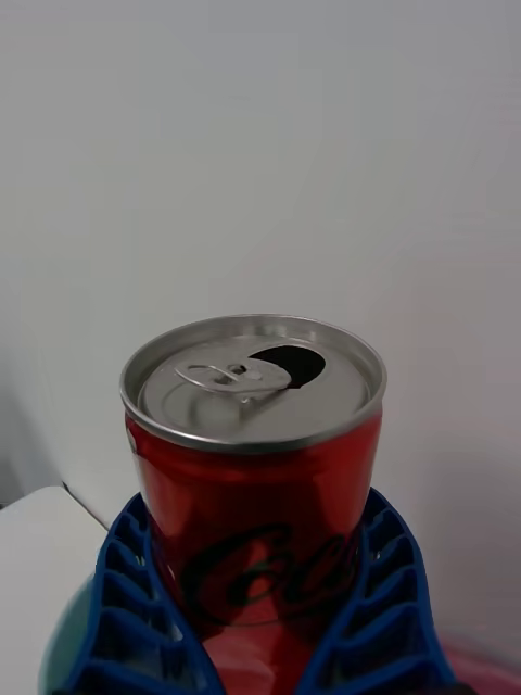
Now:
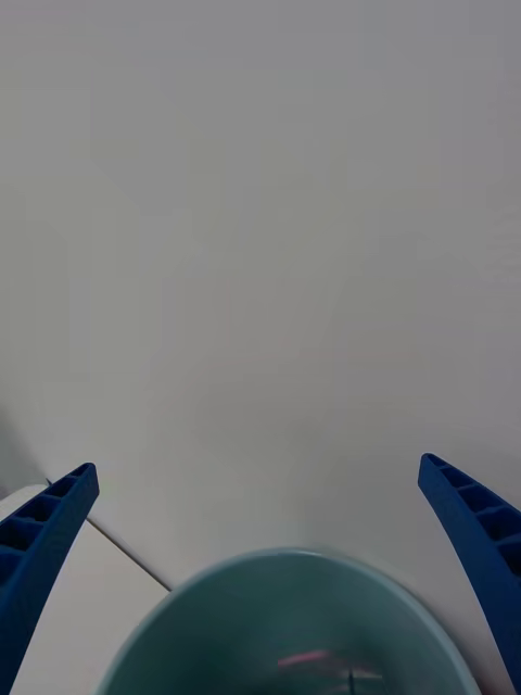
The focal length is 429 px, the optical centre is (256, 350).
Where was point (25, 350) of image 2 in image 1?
[50, 363]
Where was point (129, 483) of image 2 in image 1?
[127, 477]
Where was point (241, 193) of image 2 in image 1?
[194, 251]
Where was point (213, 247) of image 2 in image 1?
[179, 286]
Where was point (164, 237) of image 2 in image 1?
[148, 278]
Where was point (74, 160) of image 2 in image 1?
[90, 219]
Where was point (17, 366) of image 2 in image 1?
[43, 377]
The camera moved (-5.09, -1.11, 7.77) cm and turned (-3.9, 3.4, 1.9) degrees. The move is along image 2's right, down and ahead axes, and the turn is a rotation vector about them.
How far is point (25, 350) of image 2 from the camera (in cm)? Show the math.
Match in image 1: (50, 363)
Lens distortion: small
Without the rotation = (50, 363) rotated by (3.9, -3.4, -1.9) degrees = (18, 341)
Shift in y = 341 - 350 = -9 px, too small to triangulate
Depth by eye: about 47.0 cm
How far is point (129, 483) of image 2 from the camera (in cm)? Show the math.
Match in image 1: (127, 477)
Lens distortion: small
Without the rotation = (127, 477) rotated by (3.9, -3.4, -1.9) degrees = (105, 453)
Shift in y = 453 - 483 = -30 px
Pixels from centre = 453 - 350 = 103 px
Depth = (focal length * move down - pixels from centre * move ahead) / shift = (429 * (-1.11) - 103 * 7.77) / (-30) = (-476.19 - 800.31) / (-30) = -1276.5 / (-30) = 42.5 cm
